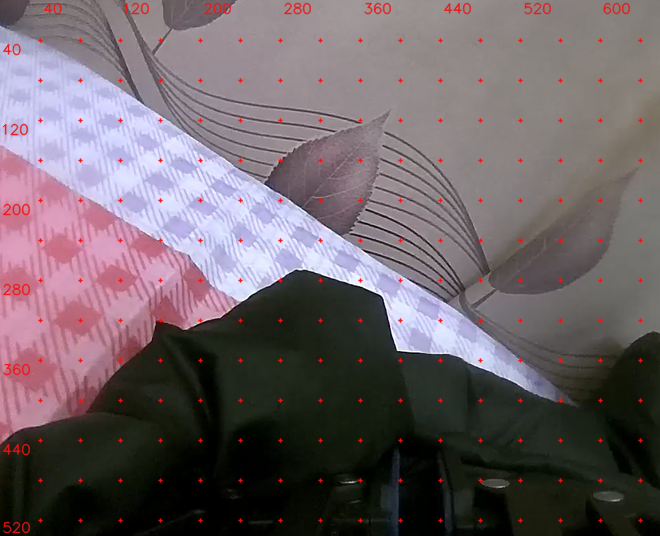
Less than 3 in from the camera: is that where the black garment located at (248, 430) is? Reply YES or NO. NO
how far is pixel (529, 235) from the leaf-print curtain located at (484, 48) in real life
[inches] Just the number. 4.3
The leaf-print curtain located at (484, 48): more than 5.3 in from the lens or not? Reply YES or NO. YES
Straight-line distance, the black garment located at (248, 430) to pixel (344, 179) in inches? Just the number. 8.3
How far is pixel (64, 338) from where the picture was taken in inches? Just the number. 5.8
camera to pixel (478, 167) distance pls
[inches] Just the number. 10.7
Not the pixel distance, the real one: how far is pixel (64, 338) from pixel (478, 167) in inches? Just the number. 8.7
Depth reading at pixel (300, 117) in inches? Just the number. 11.5
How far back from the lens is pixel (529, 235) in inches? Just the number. 10.8
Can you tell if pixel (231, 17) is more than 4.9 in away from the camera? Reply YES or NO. YES
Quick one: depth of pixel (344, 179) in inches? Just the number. 11.7
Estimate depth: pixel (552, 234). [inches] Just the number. 10.0
